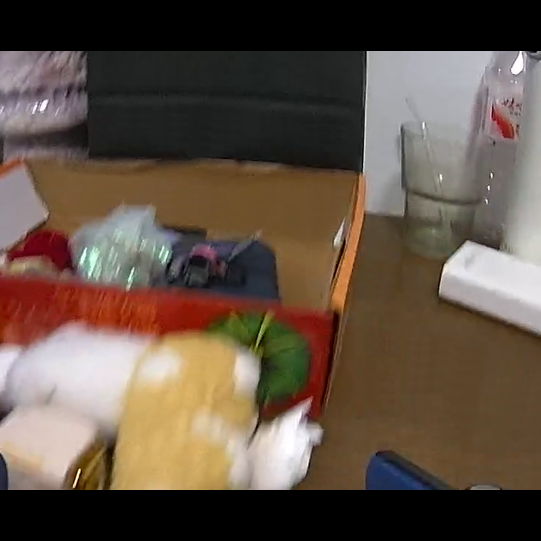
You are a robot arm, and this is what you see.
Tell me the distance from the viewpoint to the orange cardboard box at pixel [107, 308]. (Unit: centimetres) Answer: approximately 27.6 centimeters
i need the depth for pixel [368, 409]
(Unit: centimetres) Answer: approximately 30.2 centimeters
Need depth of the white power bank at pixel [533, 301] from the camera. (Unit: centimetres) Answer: approximately 36.9 centimeters
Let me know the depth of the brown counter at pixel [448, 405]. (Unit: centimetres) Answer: approximately 30.6 centimeters
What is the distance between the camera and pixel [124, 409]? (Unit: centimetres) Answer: approximately 22.6 centimeters
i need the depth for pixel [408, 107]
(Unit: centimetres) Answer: approximately 54.4 centimeters
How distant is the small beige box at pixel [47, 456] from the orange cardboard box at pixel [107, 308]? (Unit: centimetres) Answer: approximately 9.3 centimeters
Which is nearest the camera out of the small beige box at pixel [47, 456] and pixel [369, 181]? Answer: the small beige box at pixel [47, 456]
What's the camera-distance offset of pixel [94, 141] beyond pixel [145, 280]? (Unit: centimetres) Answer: approximately 16.8 centimeters
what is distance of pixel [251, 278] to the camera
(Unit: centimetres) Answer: approximately 35.7 centimeters
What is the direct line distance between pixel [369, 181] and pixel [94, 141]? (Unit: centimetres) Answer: approximately 28.8 centimeters
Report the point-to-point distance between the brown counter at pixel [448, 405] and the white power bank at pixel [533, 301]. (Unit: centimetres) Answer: approximately 12.2 centimeters
